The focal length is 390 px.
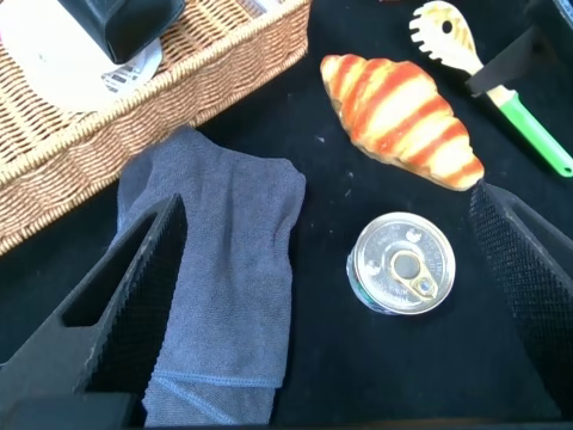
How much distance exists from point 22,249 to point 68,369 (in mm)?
247

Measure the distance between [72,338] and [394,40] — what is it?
363mm

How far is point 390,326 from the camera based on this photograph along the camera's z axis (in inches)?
10.46

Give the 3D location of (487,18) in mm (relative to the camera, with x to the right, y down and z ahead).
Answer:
(198, -193, 370)

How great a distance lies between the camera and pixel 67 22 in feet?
0.963

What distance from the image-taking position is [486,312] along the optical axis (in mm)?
272

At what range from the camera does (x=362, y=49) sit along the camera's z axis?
346mm

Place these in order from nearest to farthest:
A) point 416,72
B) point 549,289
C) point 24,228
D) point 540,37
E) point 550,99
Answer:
point 549,289 → point 540,37 → point 24,228 → point 416,72 → point 550,99

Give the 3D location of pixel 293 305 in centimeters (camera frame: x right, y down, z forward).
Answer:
(0.5, 6.2, 26.6)

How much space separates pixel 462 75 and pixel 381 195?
14.7cm

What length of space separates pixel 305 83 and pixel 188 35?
10.8 cm

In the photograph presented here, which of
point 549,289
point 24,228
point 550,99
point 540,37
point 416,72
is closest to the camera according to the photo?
point 549,289

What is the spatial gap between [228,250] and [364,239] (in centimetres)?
9.1

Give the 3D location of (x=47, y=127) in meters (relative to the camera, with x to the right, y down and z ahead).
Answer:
(-0.181, -0.066, 0.294)

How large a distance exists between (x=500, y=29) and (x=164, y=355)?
41.0 centimetres

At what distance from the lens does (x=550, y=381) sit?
0.287 ft

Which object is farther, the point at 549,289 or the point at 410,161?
the point at 410,161

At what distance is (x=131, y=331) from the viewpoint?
86mm

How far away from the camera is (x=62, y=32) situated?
29.2 centimetres

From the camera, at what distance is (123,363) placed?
81mm

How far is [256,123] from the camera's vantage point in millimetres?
312

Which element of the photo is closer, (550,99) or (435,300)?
(435,300)

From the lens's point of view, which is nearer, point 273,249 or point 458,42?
point 273,249
